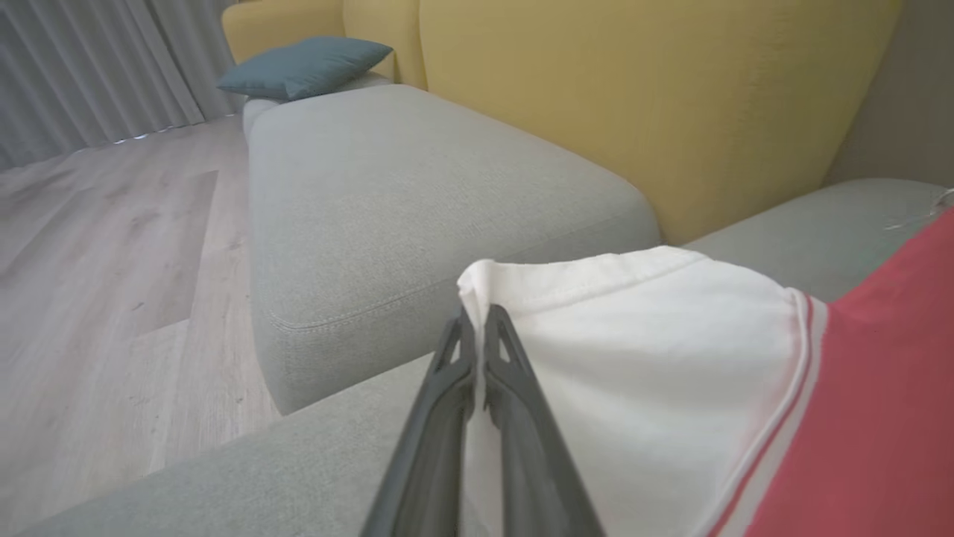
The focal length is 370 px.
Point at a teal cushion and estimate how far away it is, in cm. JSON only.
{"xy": [302, 69], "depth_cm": 116.8}
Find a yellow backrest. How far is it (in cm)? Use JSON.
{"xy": [700, 92], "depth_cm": 45.2}
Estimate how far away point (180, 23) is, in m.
2.36
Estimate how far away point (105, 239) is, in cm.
129.3
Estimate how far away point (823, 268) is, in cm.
29.7
